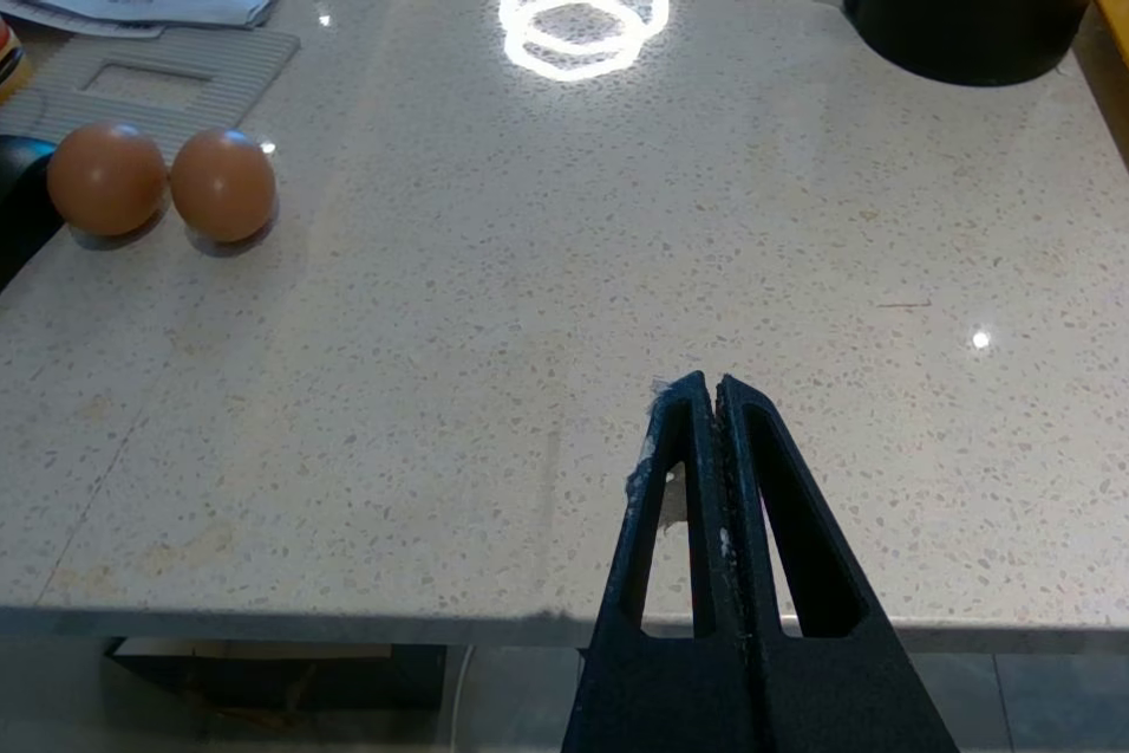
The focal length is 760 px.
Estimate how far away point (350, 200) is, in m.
0.393
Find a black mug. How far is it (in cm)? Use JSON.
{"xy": [973, 43], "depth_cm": 42.7}
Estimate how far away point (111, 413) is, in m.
0.327
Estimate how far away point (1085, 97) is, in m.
0.443
